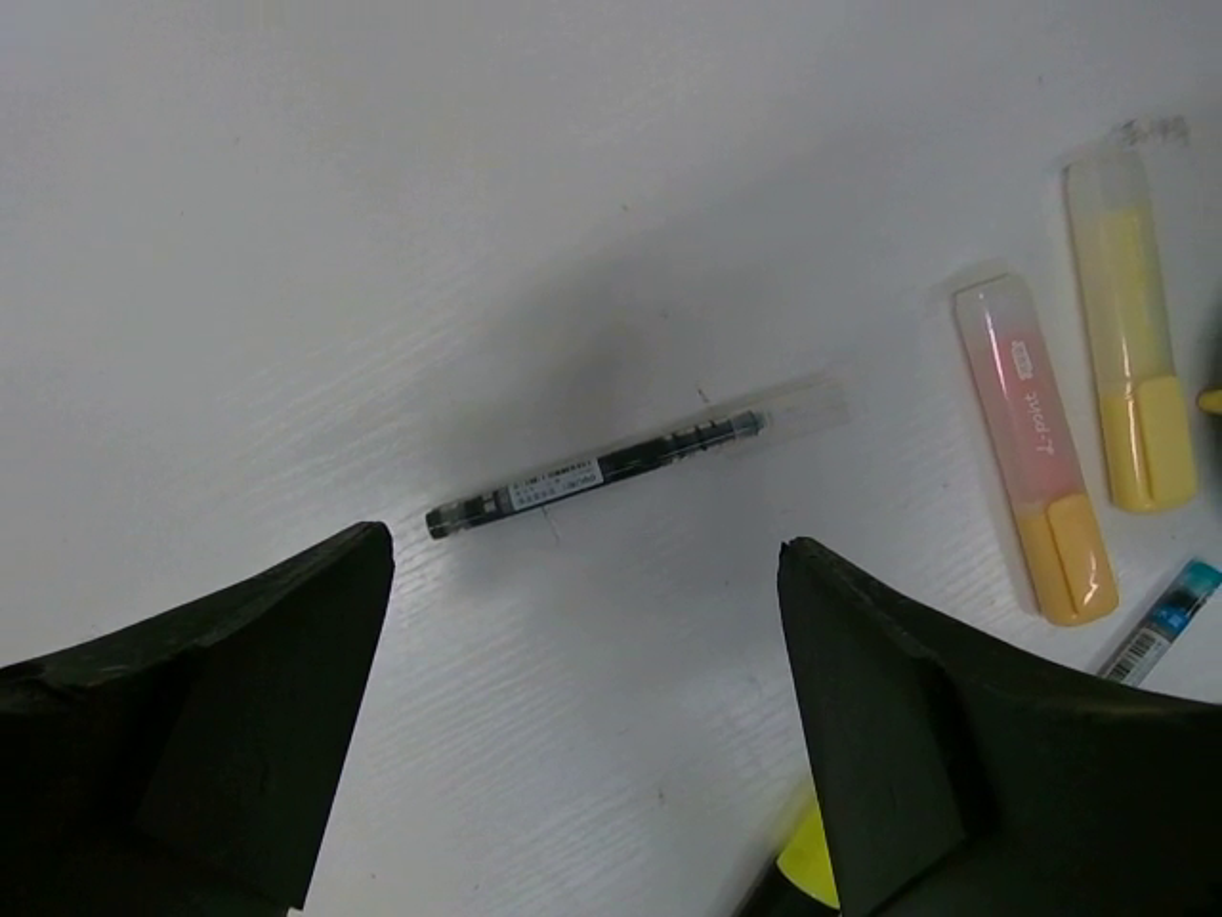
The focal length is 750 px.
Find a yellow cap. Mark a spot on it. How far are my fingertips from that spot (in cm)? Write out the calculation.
Where the fingertips would meet: pixel (580, 549), depth ≈ 14.9 cm
Yellow cap: pixel (1062, 539), depth ≈ 24.3 cm
Ahead = object depth - fingertip depth = 24.3 - 14.9 = 9.4 cm
Right of the fingertips ≈ 15.4 cm
Down from the fingertips ≈ 0.8 cm
Straight-line distance = √(ahead² + right² + down²) = √(9.4² + 15.4² + 0.8²) = 18.1 cm
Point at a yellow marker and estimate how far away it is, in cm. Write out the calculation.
Location: (1142, 415)
Edges: (1100, 153), (1158, 511)
Size in the image = √((1158 - 1100)² + (511 - 153)²) = 363 px
Real size ≈ 12.0 cm
Distance = focal length × real size / size in the image = 750 × 12.0 / 363 = 24.8 cm
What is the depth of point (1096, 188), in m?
0.244
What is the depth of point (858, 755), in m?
0.101
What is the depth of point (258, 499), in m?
0.243
